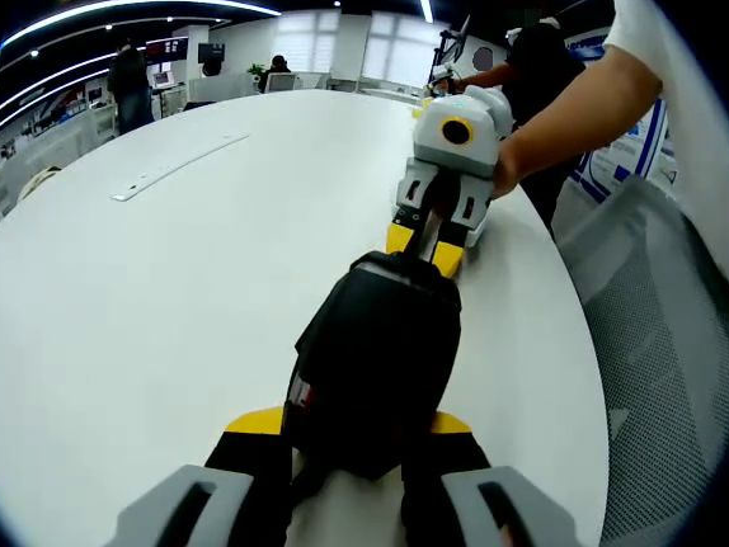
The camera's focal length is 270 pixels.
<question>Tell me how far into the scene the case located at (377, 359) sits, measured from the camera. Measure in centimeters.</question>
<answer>7 centimeters</answer>
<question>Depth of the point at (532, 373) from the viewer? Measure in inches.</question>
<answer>6 inches</answer>
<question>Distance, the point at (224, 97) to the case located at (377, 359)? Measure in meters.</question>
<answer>1.97 meters</answer>
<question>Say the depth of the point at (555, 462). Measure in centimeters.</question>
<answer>11 centimeters</answer>
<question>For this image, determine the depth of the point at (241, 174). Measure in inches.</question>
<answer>12 inches</answer>
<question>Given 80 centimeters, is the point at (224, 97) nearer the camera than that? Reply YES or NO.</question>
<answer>NO</answer>
